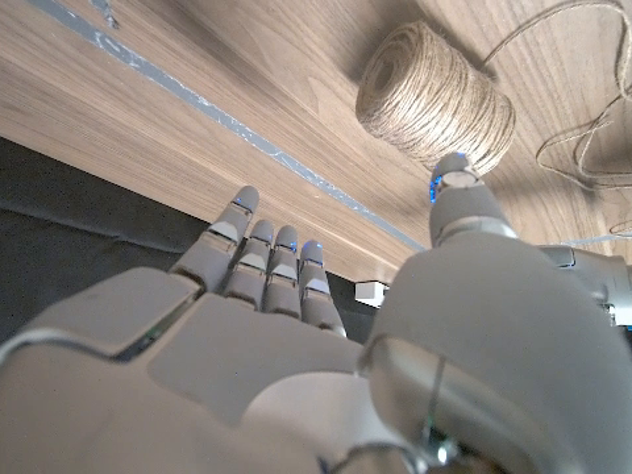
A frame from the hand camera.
From end to end, how long is the twine roll at 435,109?
Roughly 4.5 inches.
